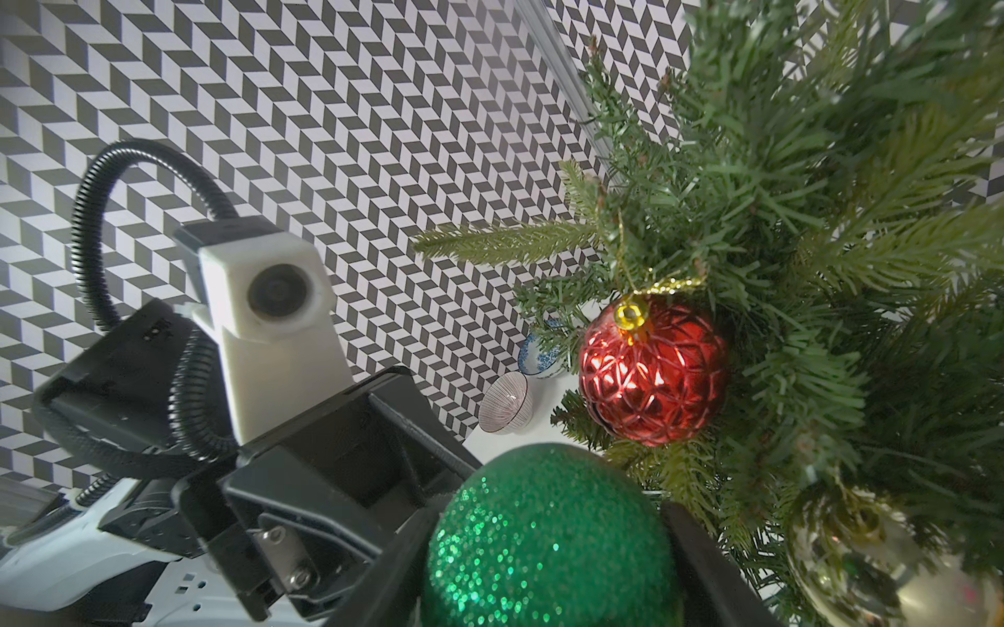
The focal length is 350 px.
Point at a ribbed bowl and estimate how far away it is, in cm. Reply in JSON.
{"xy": [507, 403], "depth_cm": 66.1}
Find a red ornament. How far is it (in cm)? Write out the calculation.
Position in the image: (653, 360)
Edge pixels: (633, 439), (673, 304)
Span in the image = √((673 − 633)² + (439 − 304)²) = 141 px
Actual span ≈ 4.8 cm
Depth = focal length × actual span ÷ span in the image = 350 × 4.8 ÷ 141 = 11.9 cm
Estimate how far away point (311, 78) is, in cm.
51.2
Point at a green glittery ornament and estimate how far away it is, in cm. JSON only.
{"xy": [549, 545], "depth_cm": 6.7}
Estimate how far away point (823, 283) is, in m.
0.131
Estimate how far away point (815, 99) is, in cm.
8.8
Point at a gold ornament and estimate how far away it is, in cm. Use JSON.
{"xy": [869, 578], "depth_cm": 12.0}
